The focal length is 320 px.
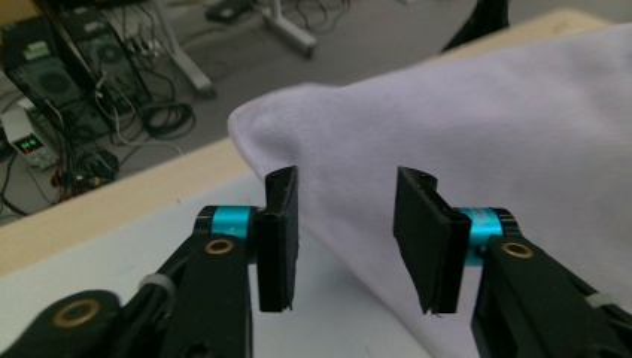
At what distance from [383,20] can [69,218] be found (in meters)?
1.957

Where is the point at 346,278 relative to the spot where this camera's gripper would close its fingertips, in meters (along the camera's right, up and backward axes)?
(0.014, -0.070, -0.138)

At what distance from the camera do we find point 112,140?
135.3cm

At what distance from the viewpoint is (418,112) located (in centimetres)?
18.1

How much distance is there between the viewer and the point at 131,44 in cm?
181.3

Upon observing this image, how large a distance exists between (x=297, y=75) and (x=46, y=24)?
1030 mm

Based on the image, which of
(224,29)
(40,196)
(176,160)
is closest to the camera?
(176,160)

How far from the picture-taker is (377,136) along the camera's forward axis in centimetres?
17.9

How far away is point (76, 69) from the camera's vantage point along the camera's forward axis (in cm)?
127.9

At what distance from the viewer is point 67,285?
259 mm

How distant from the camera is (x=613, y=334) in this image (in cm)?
4.9

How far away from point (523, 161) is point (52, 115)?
1601 mm

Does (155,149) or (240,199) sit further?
(155,149)

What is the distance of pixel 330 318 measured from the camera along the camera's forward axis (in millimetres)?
233

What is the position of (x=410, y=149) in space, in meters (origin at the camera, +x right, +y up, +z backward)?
(0.052, 0.016, -0.178)

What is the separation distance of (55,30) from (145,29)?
727 mm

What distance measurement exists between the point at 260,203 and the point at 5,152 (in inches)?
64.76

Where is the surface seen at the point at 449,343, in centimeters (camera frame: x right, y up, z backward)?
(9.1, -11.2, -21.9)

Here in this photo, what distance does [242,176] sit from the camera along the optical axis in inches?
12.77

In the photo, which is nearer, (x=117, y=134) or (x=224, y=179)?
(x=224, y=179)

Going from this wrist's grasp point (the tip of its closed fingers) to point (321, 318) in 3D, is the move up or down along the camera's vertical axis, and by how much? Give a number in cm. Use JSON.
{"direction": "down", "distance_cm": 9.3}

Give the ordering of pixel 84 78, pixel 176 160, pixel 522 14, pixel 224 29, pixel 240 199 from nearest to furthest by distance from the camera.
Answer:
pixel 240 199 → pixel 176 160 → pixel 84 78 → pixel 522 14 → pixel 224 29

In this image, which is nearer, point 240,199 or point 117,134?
point 240,199

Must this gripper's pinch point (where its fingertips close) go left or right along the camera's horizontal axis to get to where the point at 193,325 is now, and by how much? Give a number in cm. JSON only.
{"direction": "left", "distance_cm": 2.9}

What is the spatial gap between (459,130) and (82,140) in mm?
1575

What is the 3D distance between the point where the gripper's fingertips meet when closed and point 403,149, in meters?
0.079

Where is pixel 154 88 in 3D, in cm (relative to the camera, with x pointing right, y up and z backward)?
(-79.6, 44.4, -158.1)
